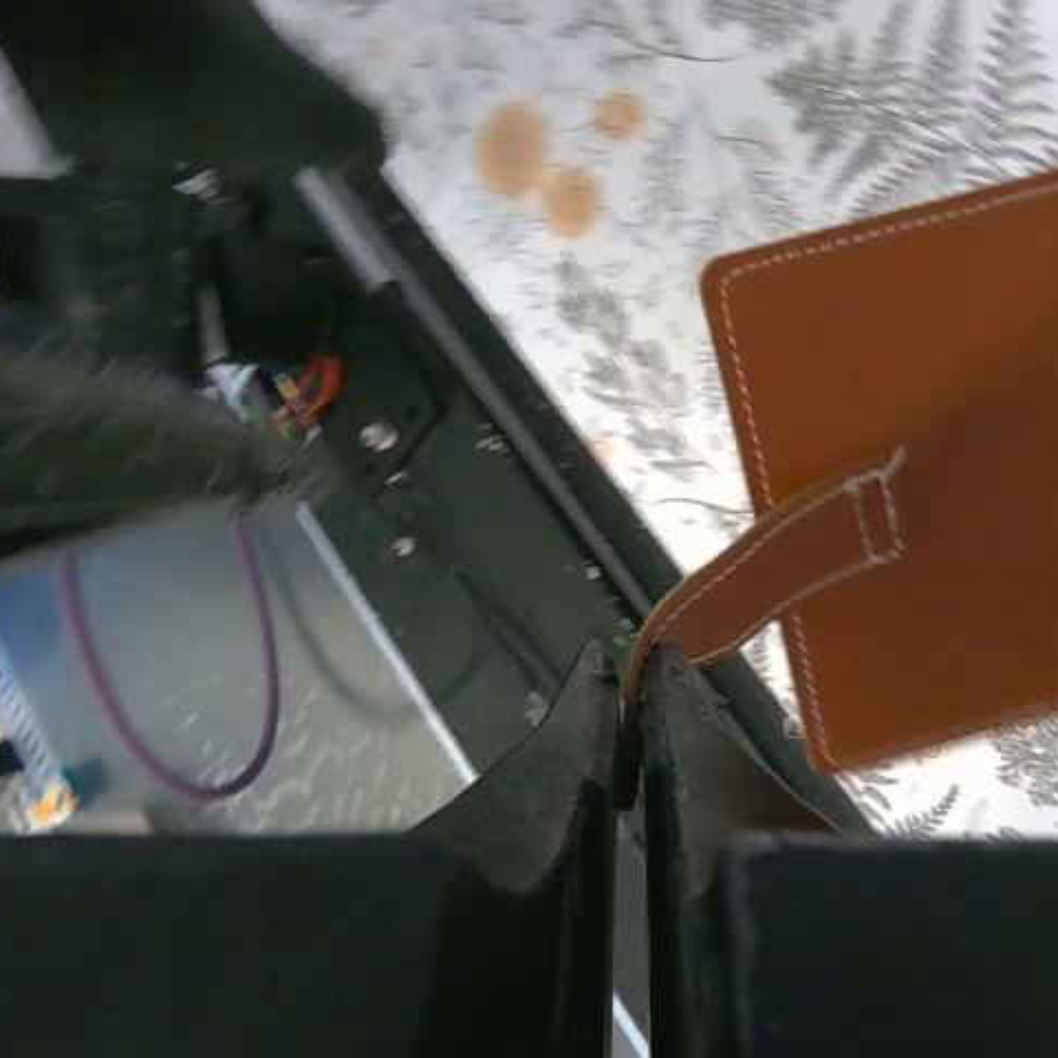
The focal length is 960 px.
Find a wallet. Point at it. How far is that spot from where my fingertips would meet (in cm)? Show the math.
Where the fingertips would meet: at (634, 657), depth ~ 14.9 cm
Wallet: at (937, 556), depth ~ 17.9 cm
Forward = object depth - fingertip depth = 17.9 - 14.9 = 3.0 cm
Right of the fingertips ~ 5.7 cm
Down from the fingertips ~ -1.5 cm
Total distance = sqrt(forward**2 + right**2 + down**2) = sqrt(3.0**2 + 5.7**2 + (-1.5)**2) = 6.6 cm
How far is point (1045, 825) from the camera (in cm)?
32.2
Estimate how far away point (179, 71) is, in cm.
19.1
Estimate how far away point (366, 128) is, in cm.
20.5
